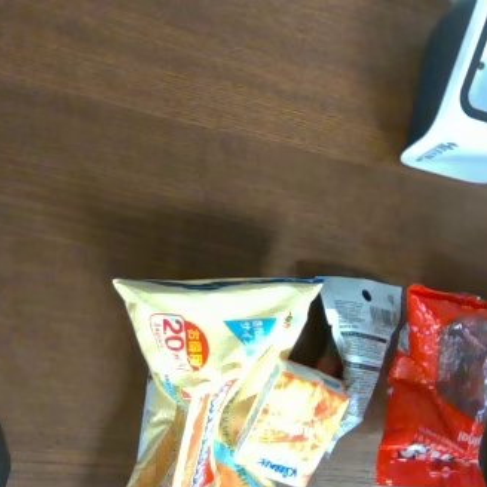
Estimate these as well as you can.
How far does the yellow snack bag located at (291, 429) sit from the gripper fingertips? 9.0 inches
